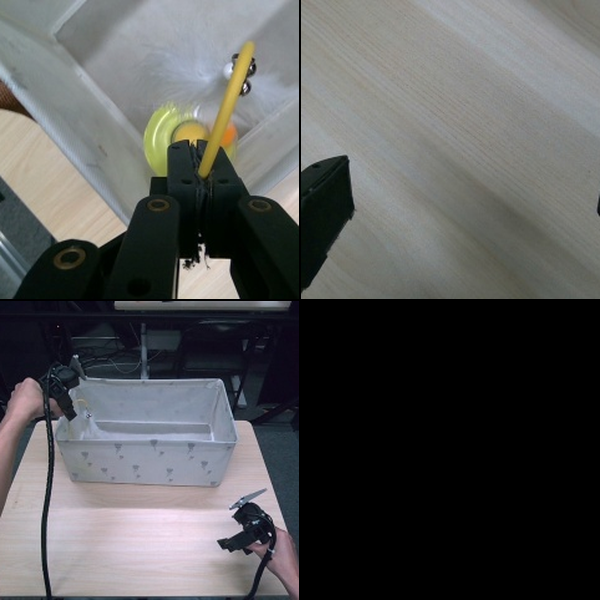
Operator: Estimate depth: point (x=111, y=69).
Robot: 35.2cm
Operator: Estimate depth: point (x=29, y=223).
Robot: 110.2cm
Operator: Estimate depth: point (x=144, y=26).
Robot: 34.0cm
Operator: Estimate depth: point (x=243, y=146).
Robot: 32.2cm
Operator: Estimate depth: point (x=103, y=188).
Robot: 16.0cm
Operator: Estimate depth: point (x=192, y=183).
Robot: 8.7cm
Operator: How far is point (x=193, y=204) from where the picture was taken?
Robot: 8.6cm
